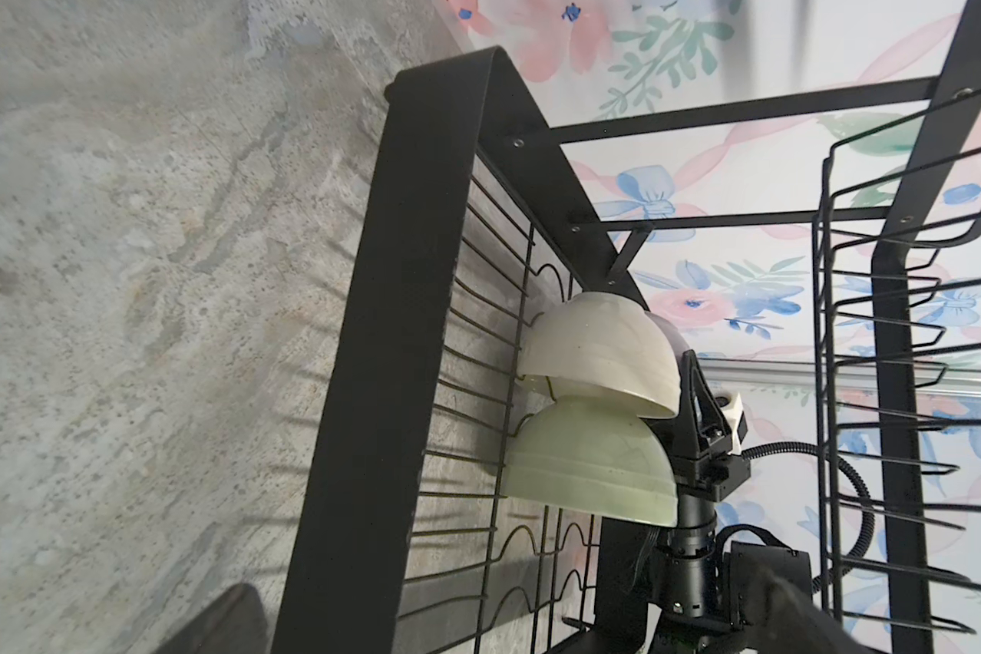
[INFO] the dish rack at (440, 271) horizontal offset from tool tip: left 2.6 centimeters
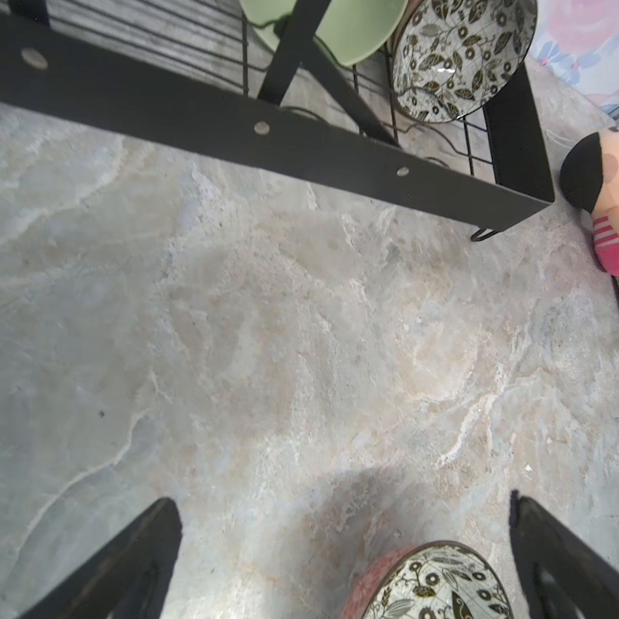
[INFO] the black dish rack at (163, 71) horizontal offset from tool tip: left 8.1 centimeters
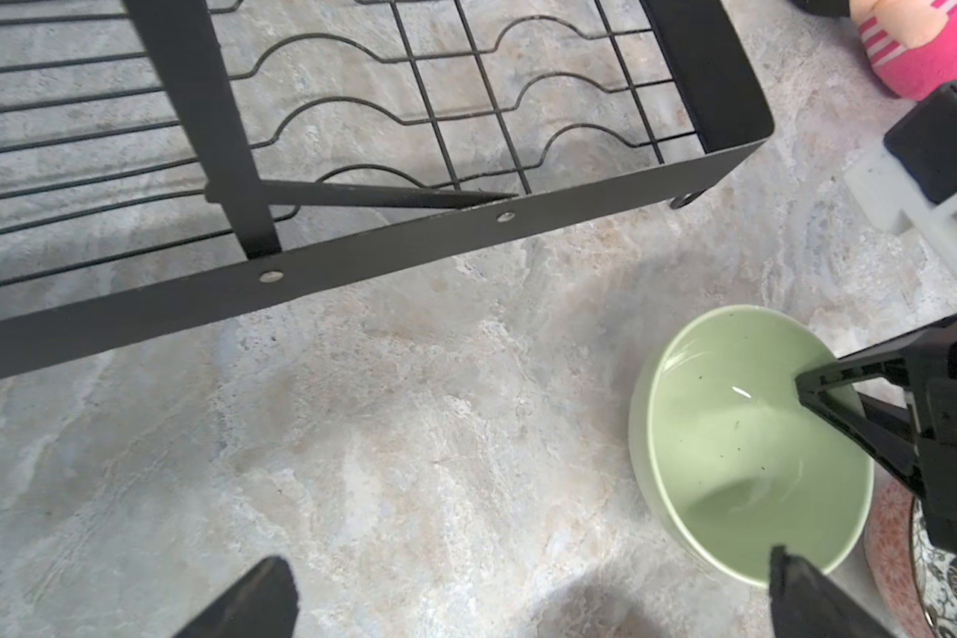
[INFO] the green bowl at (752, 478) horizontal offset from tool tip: right 11.5 centimeters
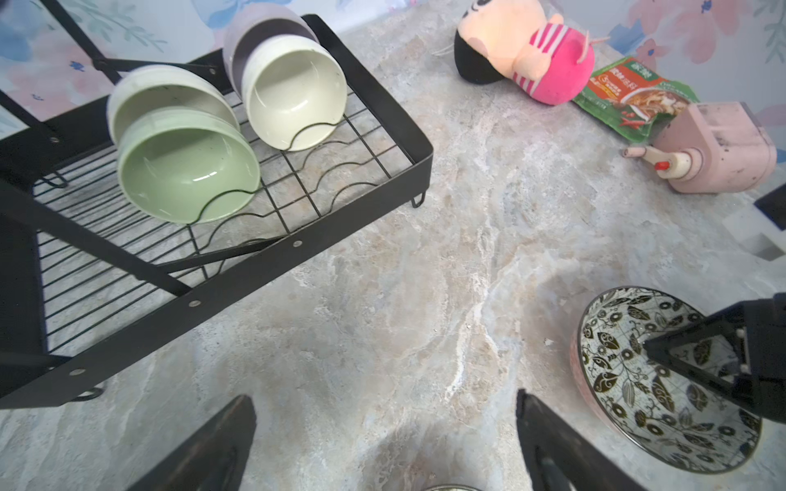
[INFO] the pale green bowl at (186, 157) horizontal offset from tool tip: left 21.0 centimeters
